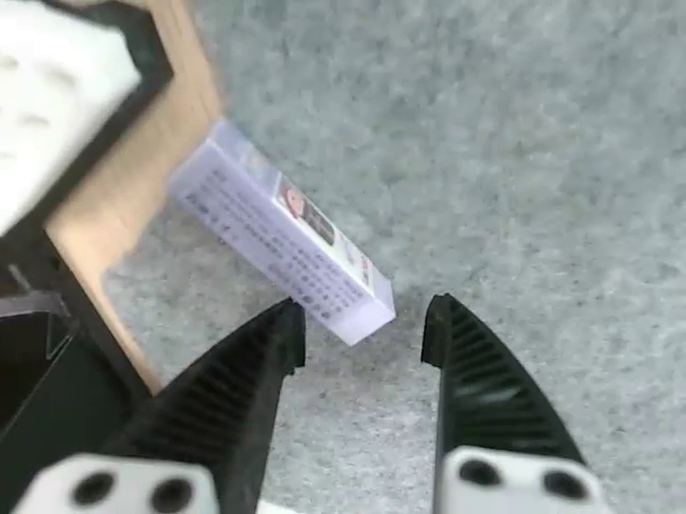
**what depth is the surface at 293,391 at
I need it in mm. Leave out the unit.**
161

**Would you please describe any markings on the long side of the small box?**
It has several lines of small, dark printed text running along its length.

**Quick one: depth of the point at 140,203? I need it in mm. Leave out the unit.**
124

**What is the depth value of the grey desk at 515,129? I need it in mm. Leave out the unit.**
107

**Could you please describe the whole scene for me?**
A small, narrow box with printing on its sides lies on a mottled grey surface, just ahead of the open jaws of a gripper. On the left there is a tan strip, along with dark objects and a white item with a dark edge.

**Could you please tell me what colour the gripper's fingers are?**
Black, with white bases

